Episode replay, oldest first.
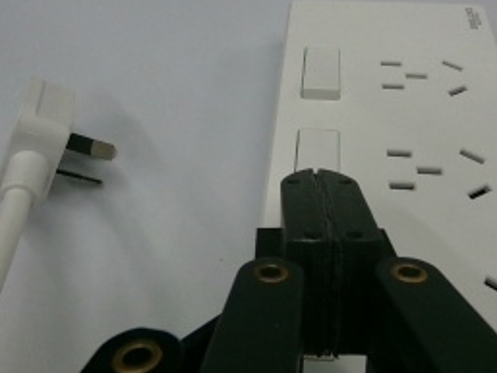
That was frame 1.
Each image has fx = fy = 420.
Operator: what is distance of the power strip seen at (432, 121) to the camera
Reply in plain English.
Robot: The power strip seen at (432, 121) sits about 13.8 centimeters away.
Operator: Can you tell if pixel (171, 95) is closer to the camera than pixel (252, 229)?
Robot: No
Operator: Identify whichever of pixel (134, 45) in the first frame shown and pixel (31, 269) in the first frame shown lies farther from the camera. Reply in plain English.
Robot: My answer is pixel (134, 45) in the first frame shown.
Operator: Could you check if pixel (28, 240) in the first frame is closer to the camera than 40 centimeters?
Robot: Yes
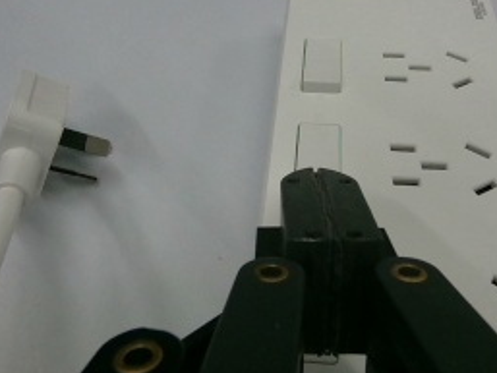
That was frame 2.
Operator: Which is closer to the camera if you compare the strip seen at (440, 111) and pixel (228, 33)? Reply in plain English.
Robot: Should be the strip seen at (440, 111).
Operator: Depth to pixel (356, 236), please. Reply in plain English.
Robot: Estimated at 7.5 centimeters.
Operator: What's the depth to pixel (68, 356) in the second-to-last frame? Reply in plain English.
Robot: Close to 13.2 centimeters.
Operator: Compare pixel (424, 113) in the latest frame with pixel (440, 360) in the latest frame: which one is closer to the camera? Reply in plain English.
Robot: pixel (440, 360) in the latest frame
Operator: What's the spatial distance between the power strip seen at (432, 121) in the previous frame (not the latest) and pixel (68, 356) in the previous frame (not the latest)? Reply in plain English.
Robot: Roughly 13.8 centimeters in a straight line.
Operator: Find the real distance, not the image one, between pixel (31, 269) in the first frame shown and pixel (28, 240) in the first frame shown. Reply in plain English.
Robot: I'd say 1.2 centimeters.
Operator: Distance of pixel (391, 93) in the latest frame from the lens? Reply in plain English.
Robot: The camera is 14.0 centimeters from pixel (391, 93) in the latest frame.
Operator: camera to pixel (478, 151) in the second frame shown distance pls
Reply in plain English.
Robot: The camera is 12.5 centimeters from pixel (478, 151) in the second frame shown.
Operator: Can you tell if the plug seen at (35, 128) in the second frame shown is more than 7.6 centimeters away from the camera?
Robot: Yes
